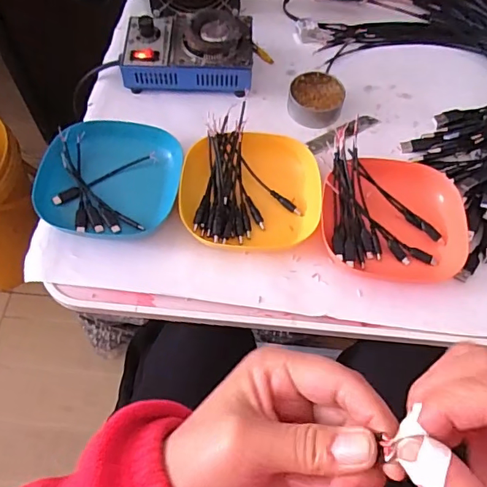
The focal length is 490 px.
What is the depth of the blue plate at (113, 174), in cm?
50.9
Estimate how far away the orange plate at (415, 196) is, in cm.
48.6
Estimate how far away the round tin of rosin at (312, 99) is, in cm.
57.5
